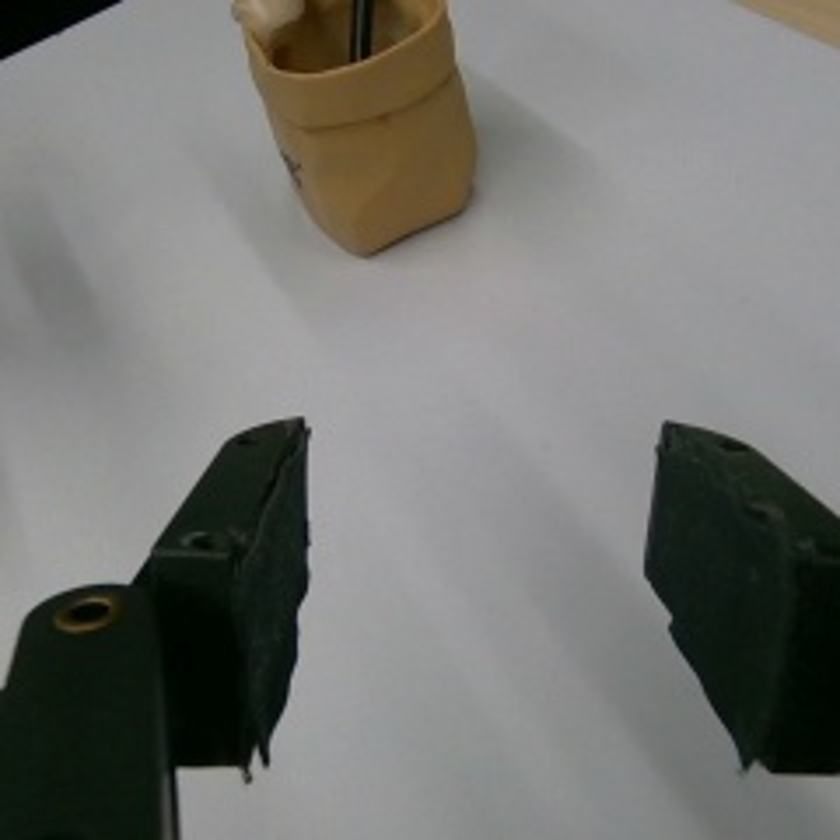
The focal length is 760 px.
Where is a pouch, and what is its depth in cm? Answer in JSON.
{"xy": [372, 134], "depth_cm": 24.5}
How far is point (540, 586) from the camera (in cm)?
20.4
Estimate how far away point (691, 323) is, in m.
0.239
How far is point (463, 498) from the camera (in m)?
0.224
